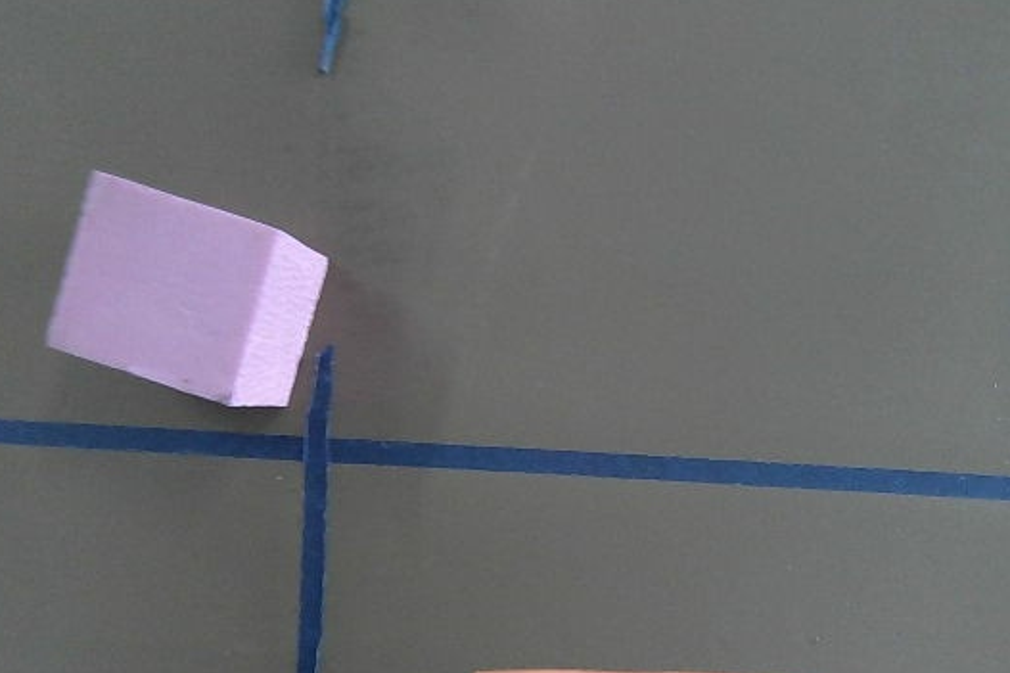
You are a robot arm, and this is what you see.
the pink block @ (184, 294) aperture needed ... 5.9 centimetres
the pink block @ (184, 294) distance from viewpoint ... 28.9 centimetres
